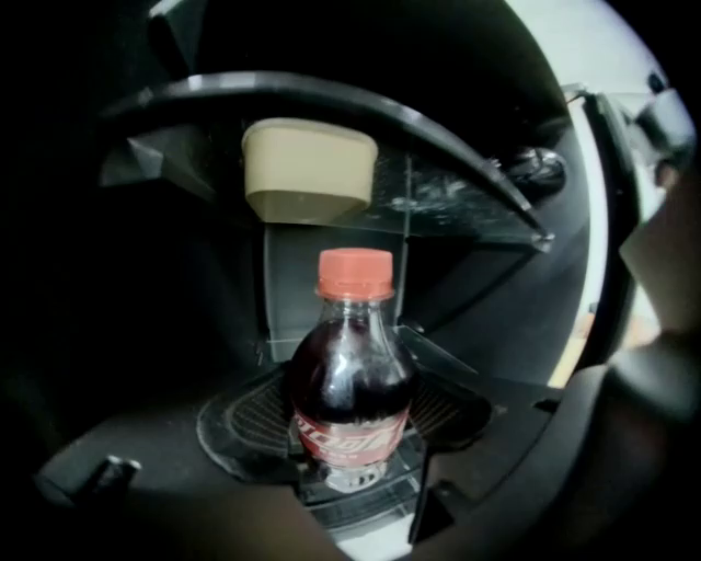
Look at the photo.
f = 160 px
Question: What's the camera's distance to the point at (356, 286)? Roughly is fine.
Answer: 7 cm

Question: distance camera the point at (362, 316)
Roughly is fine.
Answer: 7 cm

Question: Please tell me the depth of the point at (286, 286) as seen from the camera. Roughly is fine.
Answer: 38 cm

